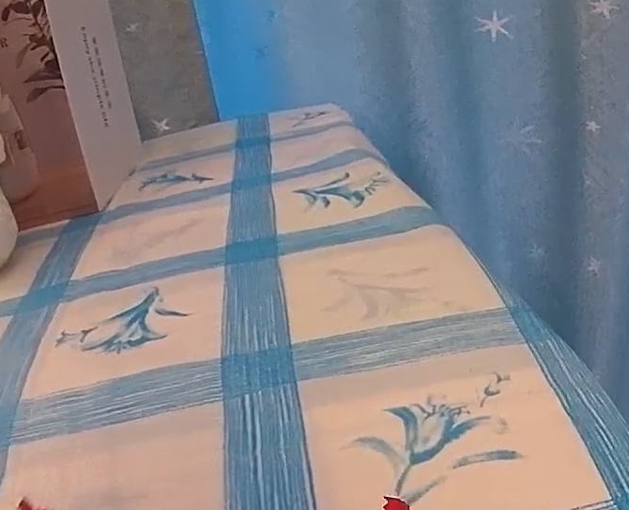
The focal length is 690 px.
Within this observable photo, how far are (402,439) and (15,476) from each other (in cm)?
14.7

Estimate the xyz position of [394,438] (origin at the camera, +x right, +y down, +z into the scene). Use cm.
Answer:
(2.7, 6.1, 22.8)

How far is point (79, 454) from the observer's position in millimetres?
247

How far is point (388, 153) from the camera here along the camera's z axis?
67.3 cm

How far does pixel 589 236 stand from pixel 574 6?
22.4 cm

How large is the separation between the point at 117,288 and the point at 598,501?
263mm

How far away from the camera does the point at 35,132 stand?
1.500 feet

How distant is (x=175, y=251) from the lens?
39.3cm

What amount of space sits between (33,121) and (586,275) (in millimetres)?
518

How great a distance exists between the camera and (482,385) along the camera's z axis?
0.800 feet

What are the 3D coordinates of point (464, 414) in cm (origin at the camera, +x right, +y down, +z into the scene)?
(5.1, 5.4, 23.2)

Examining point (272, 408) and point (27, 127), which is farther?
point (27, 127)

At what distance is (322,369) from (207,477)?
65 mm

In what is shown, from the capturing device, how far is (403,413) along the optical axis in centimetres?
23.8

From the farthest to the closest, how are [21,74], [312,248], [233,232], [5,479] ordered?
[21,74], [233,232], [312,248], [5,479]

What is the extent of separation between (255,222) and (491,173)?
0.335 metres

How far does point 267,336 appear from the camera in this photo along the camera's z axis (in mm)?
294

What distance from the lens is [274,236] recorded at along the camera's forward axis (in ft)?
1.263

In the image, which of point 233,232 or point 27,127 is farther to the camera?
point 27,127

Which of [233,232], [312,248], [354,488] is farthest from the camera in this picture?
[233,232]

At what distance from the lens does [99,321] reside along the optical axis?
33.5cm

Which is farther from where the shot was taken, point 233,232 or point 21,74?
point 21,74

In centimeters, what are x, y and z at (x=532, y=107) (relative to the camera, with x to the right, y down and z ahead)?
(19.7, -14.4, 62.5)
